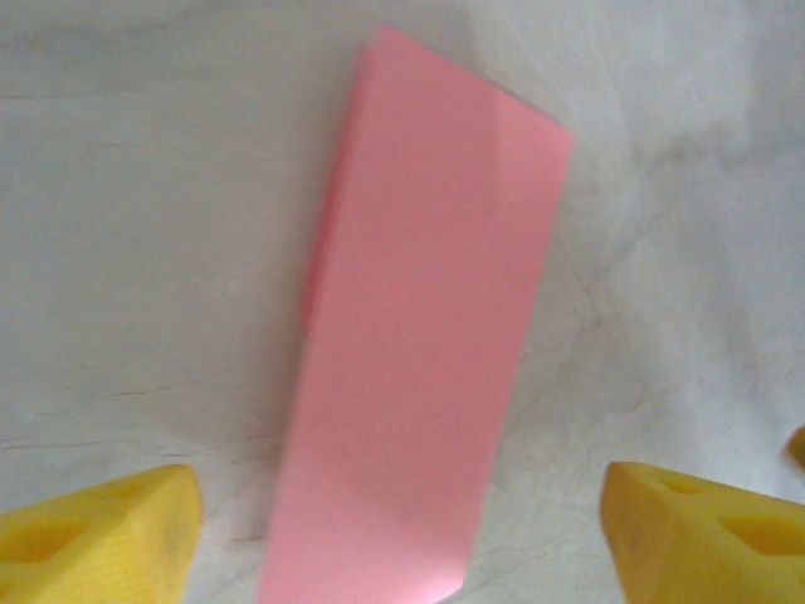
Question: Measured only along the gripper's pointing direction, how far away from the fingertips is the pink sheet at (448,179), in millimeters? Roughly is fine. Format: JSON
Answer: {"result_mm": 129}

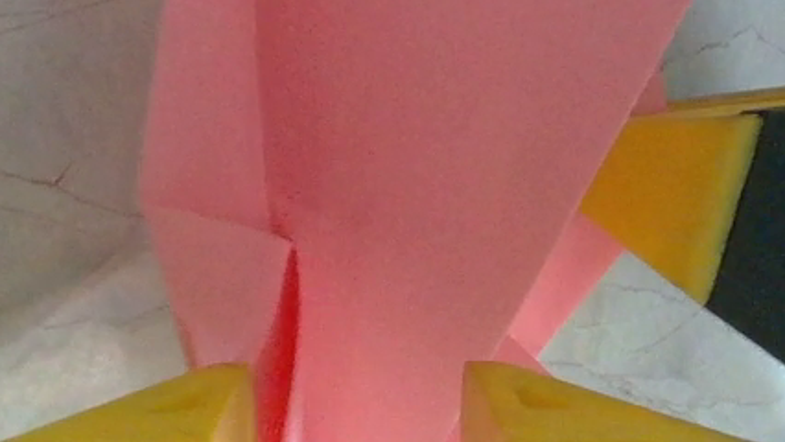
Question: Measured only along the gripper's pointing direction, how far away from the fingertips is the pink paper sheet at (395,43), in millimeters? Roughly is fine. Format: JSON
Answer: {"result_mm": 41}

